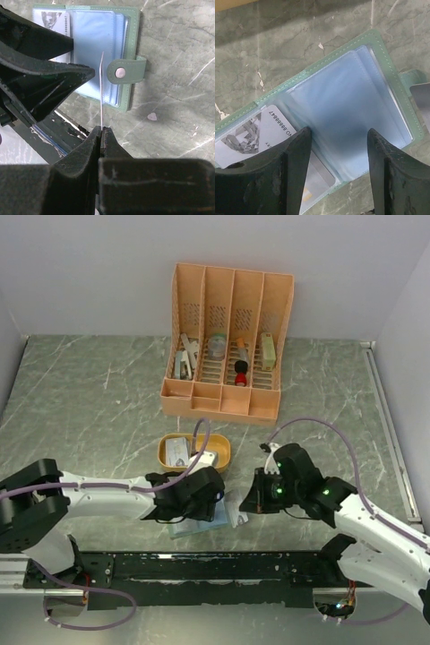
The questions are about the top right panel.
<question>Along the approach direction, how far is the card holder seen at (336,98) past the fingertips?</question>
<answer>1.4 cm</answer>
